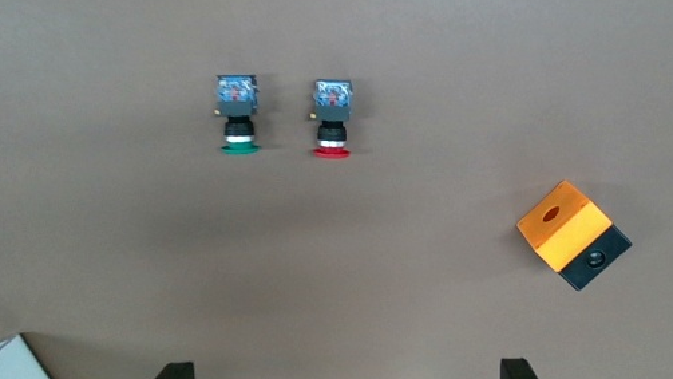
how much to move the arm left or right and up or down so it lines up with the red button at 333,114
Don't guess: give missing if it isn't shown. I'd say 0.034 meters left and 0.083 meters up.
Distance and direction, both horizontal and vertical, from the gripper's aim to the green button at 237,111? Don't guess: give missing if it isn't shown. The offset is 0.129 meters left and 0.086 meters up.
